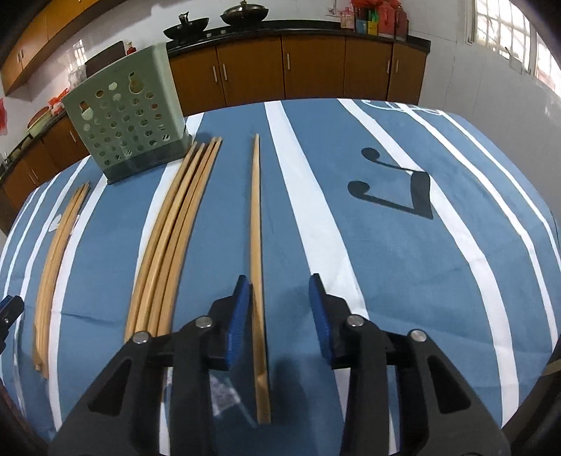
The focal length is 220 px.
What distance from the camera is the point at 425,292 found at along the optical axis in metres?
0.12

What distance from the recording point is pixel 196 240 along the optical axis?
0.16 metres

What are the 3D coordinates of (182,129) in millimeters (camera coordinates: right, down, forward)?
(-118, -119, 222)

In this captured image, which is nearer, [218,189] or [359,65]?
[218,189]

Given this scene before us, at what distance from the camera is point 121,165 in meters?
0.21

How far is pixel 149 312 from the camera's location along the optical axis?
0.12 metres

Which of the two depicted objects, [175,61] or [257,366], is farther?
[175,61]

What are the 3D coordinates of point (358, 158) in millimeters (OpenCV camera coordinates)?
(85, -75, 213)

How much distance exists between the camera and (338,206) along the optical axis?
17.0 centimetres

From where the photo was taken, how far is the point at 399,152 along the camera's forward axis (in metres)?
0.22

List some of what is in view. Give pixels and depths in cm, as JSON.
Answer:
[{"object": "single chopstick", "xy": [258, 263], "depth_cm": 13.9}, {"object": "green perforated holder", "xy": [130, 119], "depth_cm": 17.3}]

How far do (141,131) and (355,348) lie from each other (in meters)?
0.27

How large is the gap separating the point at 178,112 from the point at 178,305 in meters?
0.21

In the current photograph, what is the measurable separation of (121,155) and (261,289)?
0.24m

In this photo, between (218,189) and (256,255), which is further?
(218,189)

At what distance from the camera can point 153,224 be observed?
171mm

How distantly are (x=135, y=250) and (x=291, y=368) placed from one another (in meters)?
0.15

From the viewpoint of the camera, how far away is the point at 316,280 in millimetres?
111
